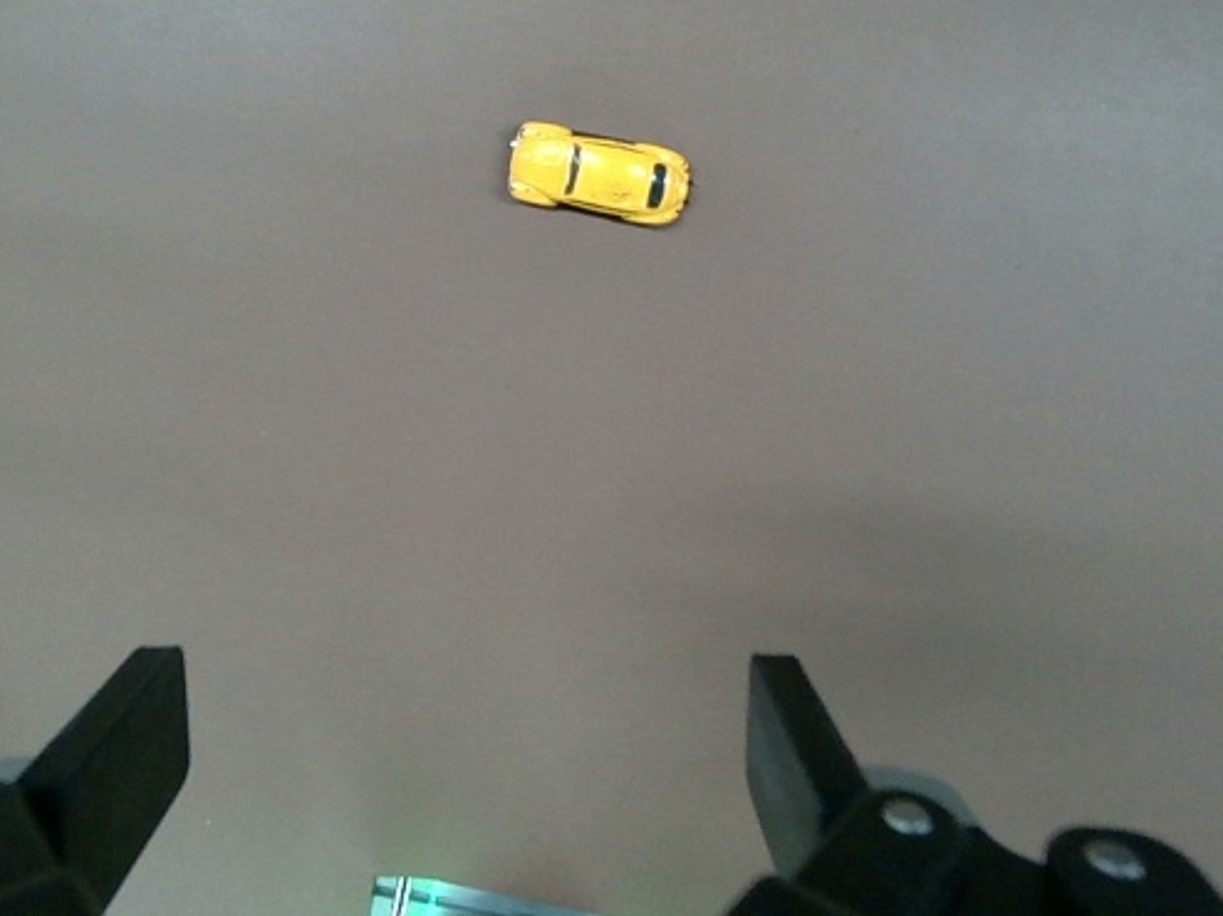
1. How much jaw opening does the yellow car require? Round it. Spell it out.
four centimetres
2. What is the longest measurement of the yellow car? Round it. Spell it out.
eleven centimetres
3. Looking at this photo, what's the depth of the yellow car? Round it. Spell it out.
fifty-five centimetres
